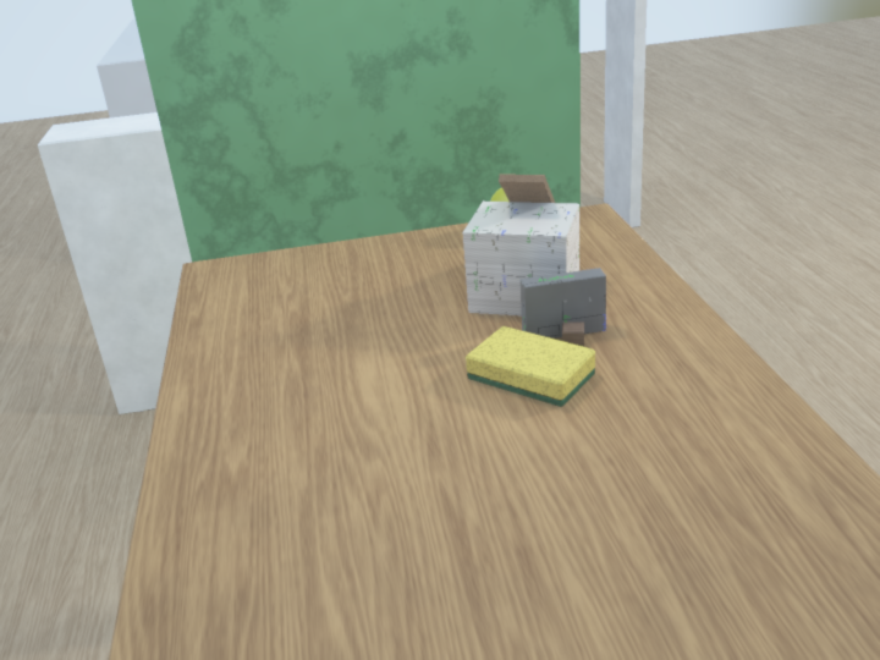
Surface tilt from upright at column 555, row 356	90 deg
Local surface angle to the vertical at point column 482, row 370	2 deg
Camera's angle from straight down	61 deg
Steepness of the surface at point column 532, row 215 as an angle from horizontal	0 deg
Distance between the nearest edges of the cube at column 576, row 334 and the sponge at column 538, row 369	2.0 cm
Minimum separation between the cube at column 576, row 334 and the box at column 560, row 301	0.4 cm
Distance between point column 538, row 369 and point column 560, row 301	9.9 cm
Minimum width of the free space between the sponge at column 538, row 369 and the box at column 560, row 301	1.7 cm
